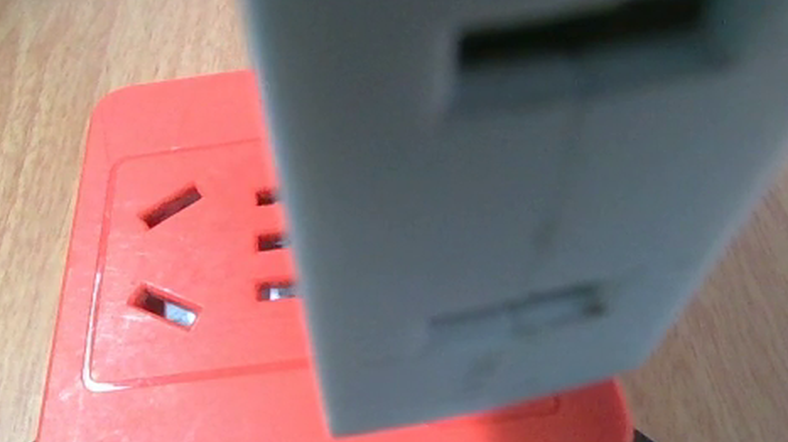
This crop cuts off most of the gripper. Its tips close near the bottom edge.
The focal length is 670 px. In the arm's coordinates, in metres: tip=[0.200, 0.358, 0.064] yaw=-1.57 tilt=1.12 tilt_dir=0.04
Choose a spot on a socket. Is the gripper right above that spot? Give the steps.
Socket: pixel (208, 377)
Spot straight below the gripper: (342, 437)
Error right in the picture ≈ -0.010 m
Error up in the picture ≈ -0.006 m (measured in the arm's xy plane; from this camera angle, the point appears above the landing spot)
Picture right, in the arm's axes = (cos(yaw), sin(yaw)) = (cos(-1.57), sin(-1.57)) = (0.001, -1.000)
Picture up, in the arm's axes = (-sin(yaw), cos(yaw)) = (1.000, 0.001)
Move = error right × picture right + error up × picture up = -0.010 × (0.001, -1.000) + (-0.006) × (1.000, 0.001) = (-0.006, 0.010) m
New position = tip + move = (0.200, 0.358) + (-0.006, 0.010) = (0.194, 0.368) m
Distance to move = √((-0.006)² + 0.010²) = 0.012 m
Lined up (within 0.02 m)? 0.012 < 0.02, so yes
